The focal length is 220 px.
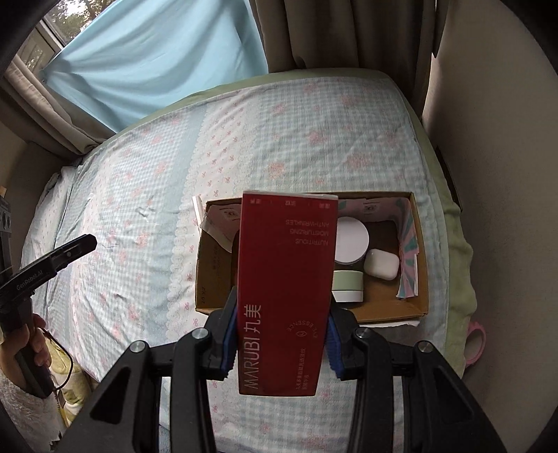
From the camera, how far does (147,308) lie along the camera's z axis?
41.3 cm

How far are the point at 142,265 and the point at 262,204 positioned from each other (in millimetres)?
501

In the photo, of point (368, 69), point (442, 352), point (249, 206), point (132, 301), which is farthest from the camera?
point (368, 69)

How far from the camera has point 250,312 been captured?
0.09m

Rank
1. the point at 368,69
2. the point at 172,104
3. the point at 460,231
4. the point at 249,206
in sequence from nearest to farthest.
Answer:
the point at 249,206, the point at 460,231, the point at 368,69, the point at 172,104

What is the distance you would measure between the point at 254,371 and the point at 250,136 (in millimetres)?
506

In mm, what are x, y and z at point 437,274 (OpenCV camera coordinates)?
(269, 62, 290)

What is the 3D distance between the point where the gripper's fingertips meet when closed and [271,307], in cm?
4.2

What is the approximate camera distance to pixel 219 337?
0.08 m

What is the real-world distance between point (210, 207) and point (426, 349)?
33.2 cm

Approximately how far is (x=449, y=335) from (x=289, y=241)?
1.238ft

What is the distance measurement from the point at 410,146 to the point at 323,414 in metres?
0.55

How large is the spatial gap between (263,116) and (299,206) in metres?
0.51

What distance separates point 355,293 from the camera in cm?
27.1

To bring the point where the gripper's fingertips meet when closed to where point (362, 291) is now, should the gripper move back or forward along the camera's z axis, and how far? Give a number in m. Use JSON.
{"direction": "forward", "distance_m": 0.148}

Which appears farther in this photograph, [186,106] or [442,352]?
[186,106]

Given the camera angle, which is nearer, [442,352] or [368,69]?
[442,352]

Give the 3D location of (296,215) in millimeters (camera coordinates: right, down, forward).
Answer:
(7, -9, 87)

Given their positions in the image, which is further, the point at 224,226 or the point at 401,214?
the point at 224,226

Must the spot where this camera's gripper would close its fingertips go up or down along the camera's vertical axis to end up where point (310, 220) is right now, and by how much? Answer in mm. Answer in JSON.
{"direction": "up", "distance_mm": 44}

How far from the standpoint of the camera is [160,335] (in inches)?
15.19

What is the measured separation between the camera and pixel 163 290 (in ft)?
1.37

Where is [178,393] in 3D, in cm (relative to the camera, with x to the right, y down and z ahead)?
(-3.1, 4.7, 4.7)

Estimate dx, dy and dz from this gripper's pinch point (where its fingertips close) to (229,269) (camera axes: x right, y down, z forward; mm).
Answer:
(-91, 20, 246)

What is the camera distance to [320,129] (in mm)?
437

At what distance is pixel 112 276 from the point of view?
0.47 m

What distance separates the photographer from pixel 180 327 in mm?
383
